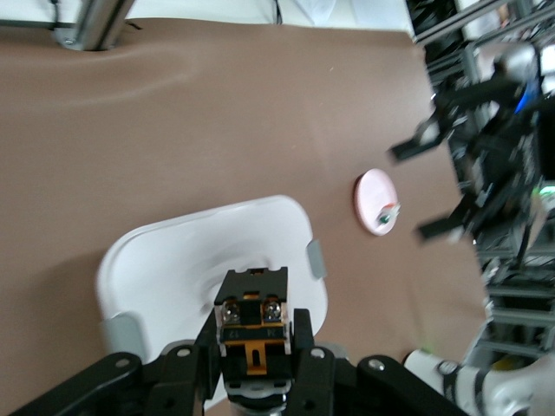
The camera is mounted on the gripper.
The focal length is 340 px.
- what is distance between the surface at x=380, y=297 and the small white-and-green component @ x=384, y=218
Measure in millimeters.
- ~217 millimeters
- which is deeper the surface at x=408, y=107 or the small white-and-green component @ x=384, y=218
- the surface at x=408, y=107
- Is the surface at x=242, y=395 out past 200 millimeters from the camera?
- no
